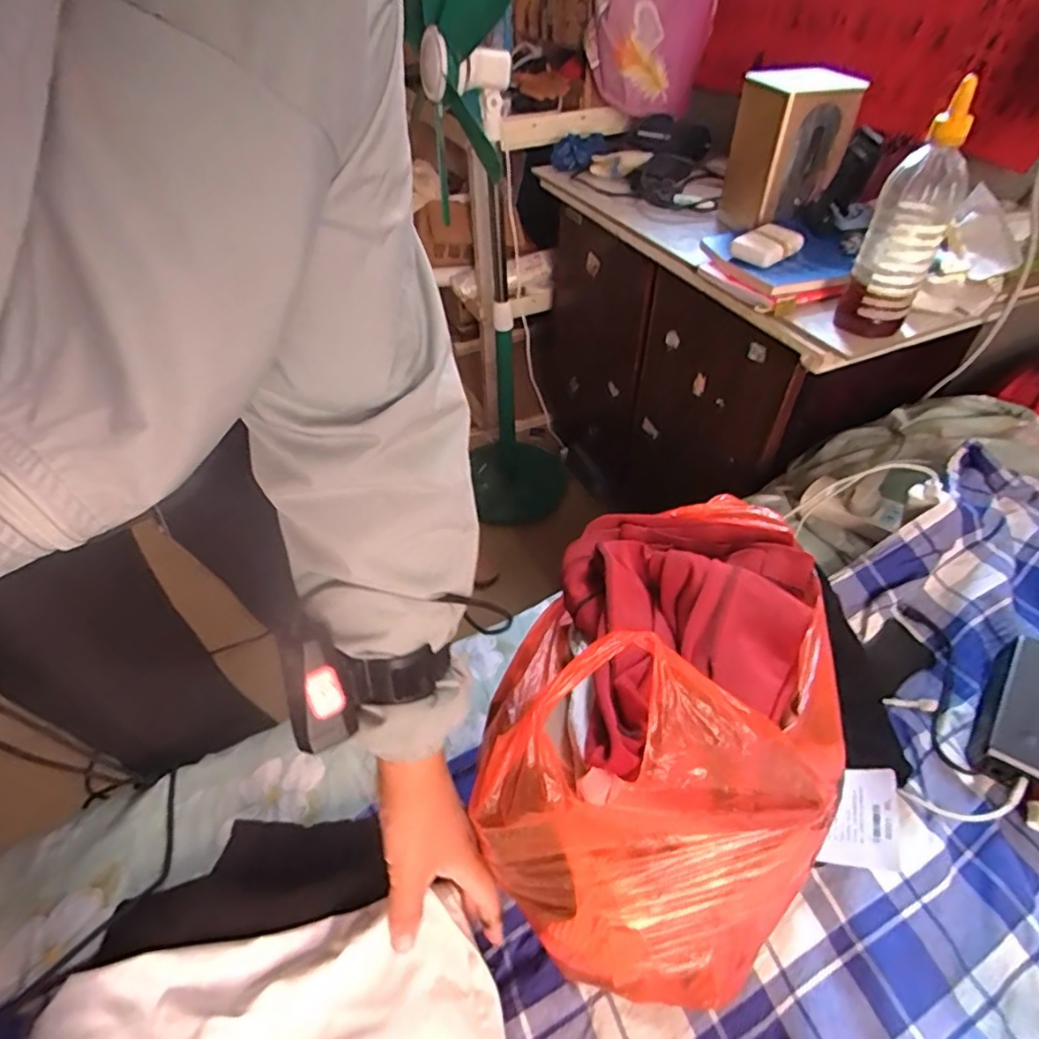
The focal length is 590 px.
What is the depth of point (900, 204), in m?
0.599
